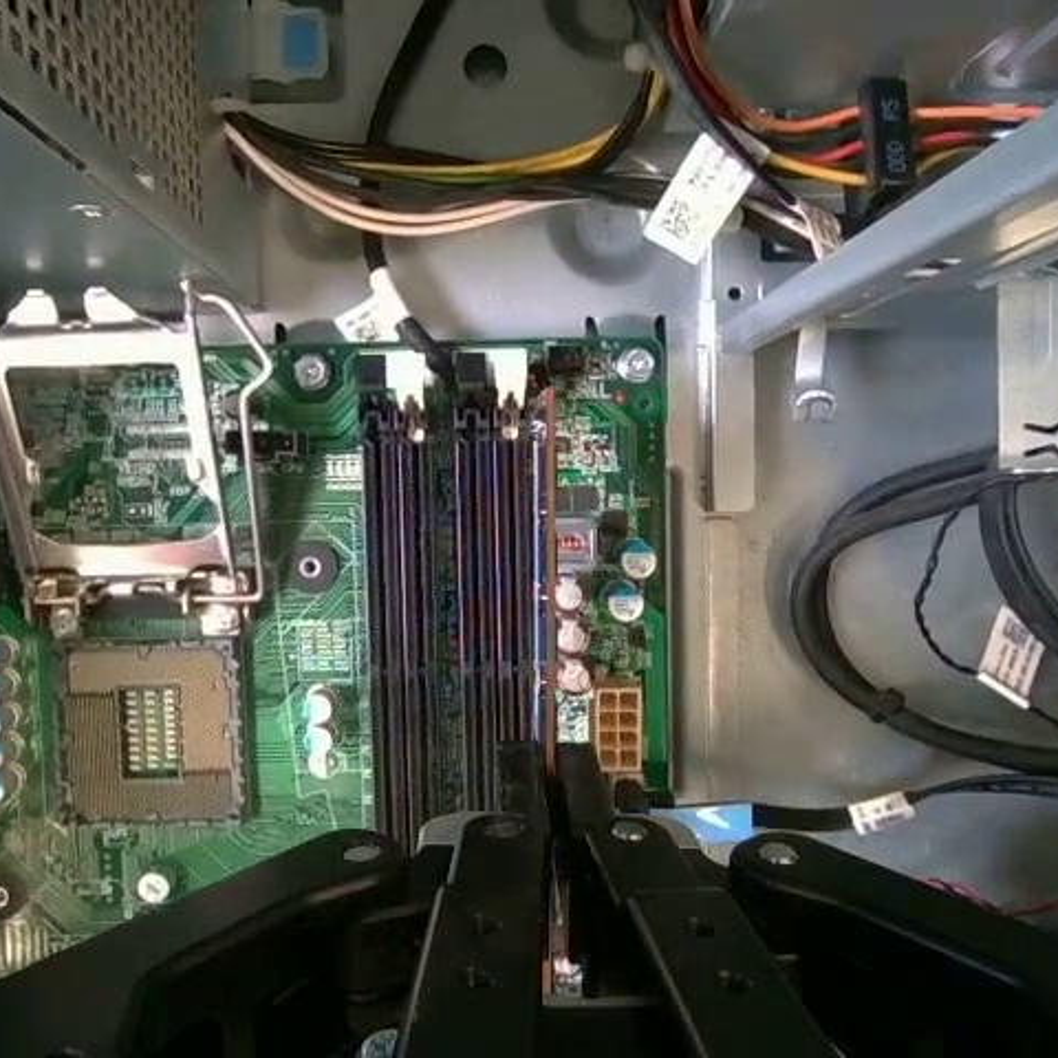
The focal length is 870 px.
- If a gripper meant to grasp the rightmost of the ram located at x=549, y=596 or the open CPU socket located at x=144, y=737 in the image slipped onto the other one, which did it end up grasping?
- The open CPU socket.
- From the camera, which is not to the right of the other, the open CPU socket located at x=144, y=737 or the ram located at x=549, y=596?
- The open CPU socket.
